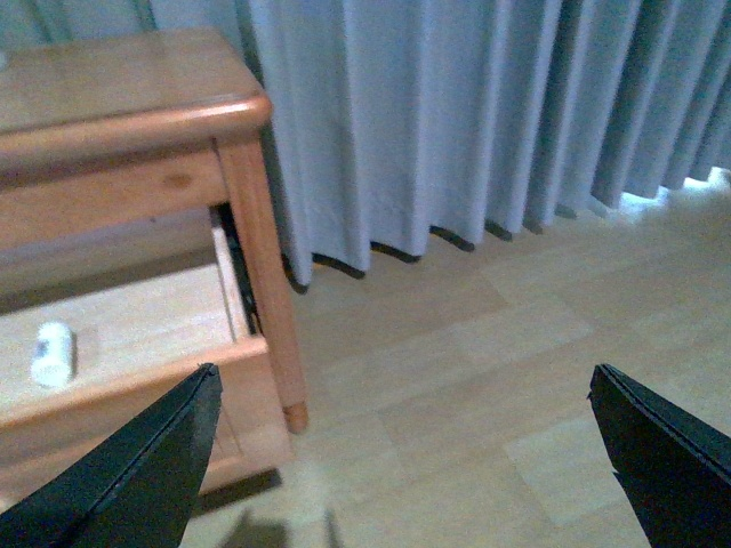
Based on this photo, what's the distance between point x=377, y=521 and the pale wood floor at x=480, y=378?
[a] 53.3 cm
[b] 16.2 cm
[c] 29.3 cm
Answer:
c
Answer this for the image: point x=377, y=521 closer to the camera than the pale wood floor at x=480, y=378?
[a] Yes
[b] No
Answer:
a
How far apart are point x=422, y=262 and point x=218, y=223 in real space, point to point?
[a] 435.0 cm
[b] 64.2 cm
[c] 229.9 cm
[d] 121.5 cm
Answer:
b
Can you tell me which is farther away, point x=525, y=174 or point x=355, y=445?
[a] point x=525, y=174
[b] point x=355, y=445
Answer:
a
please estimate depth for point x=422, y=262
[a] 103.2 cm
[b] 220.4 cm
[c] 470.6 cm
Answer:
a
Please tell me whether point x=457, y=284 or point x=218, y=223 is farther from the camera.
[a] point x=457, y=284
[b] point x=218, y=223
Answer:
a
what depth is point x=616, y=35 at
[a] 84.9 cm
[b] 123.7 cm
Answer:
a
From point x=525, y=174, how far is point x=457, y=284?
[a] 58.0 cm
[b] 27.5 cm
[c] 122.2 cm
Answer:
b
